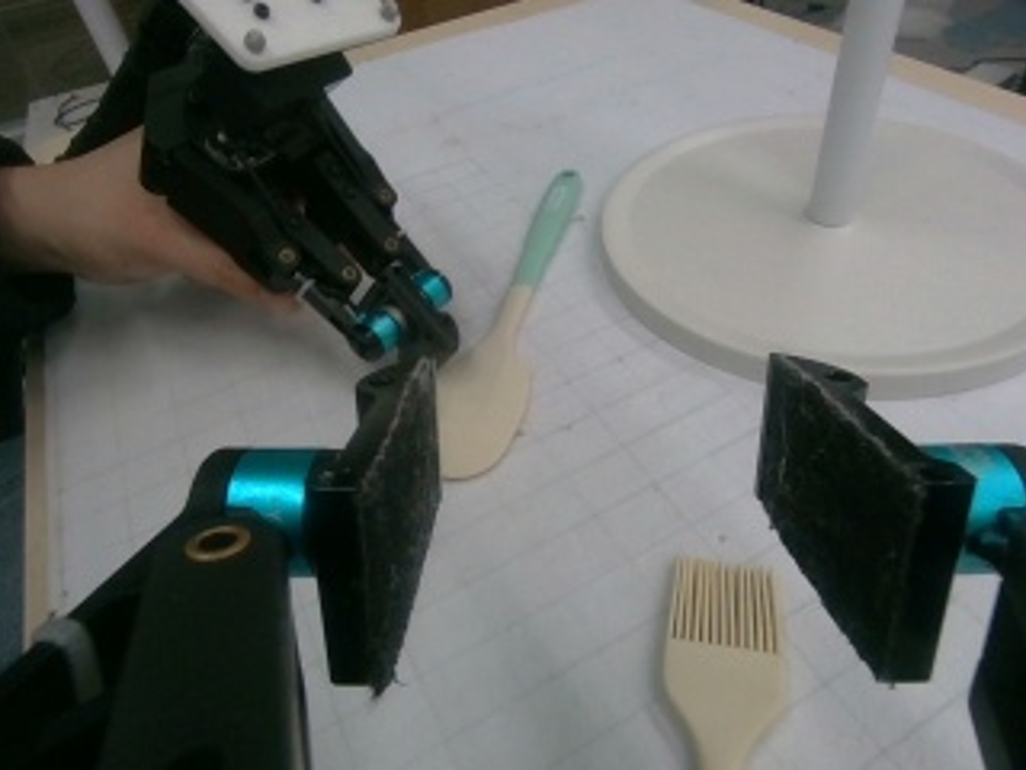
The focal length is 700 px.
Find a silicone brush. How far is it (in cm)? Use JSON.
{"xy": [723, 643], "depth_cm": 18.7}
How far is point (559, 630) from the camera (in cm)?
20.2
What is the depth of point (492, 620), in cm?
20.6
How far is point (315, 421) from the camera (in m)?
0.27
